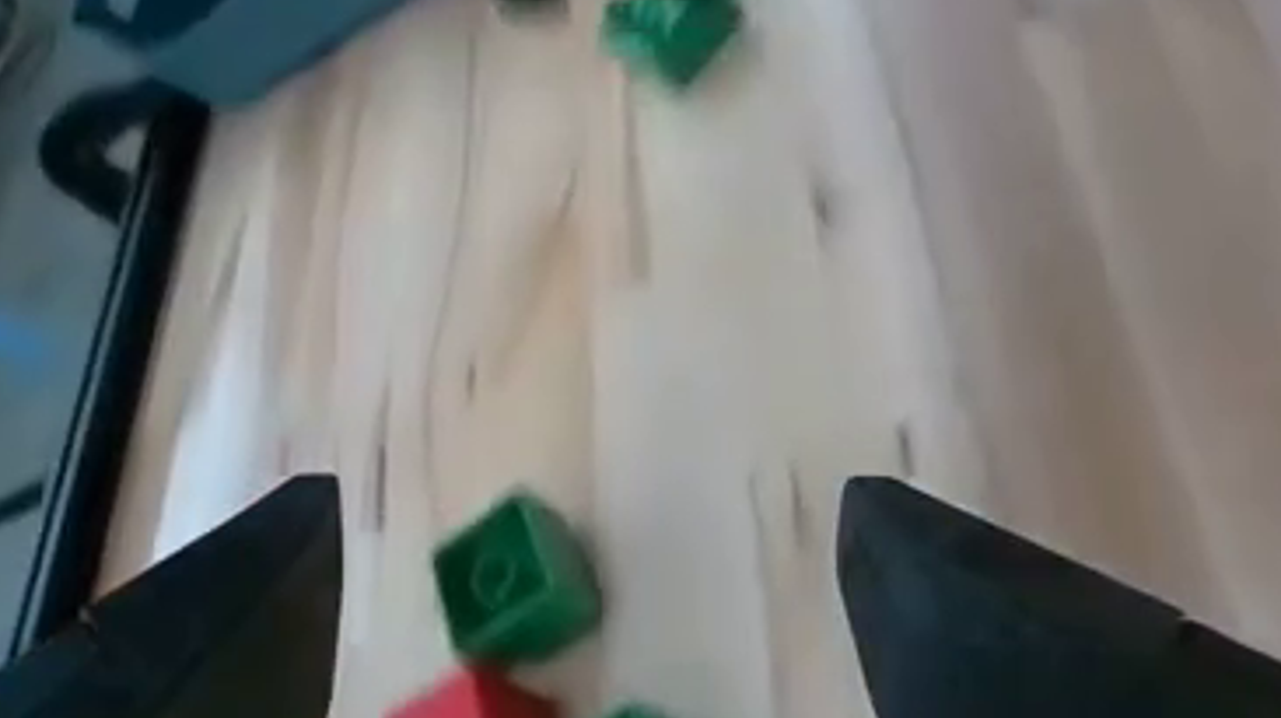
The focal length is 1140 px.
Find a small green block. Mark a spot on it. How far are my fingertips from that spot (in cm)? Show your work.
Where the fingertips would meet: pixel (604, 532), depth ≈ 11.0 cm
Small green block: pixel (666, 29), depth ≈ 34.4 cm
Forward = object depth - fingertip depth = 34.4 - 11.0 = 23.4 cm
Right of the fingertips ≈ 4.1 cm
Down from the fingertips ≈ -11.1 cm
Straight-line distance = √(forward² + right² + down²) = √(23.4² + 4.1² + (-11.1)²) = 26.2 cm
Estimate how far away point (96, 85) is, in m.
0.565
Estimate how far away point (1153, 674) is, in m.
0.066
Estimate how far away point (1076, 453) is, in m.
0.226
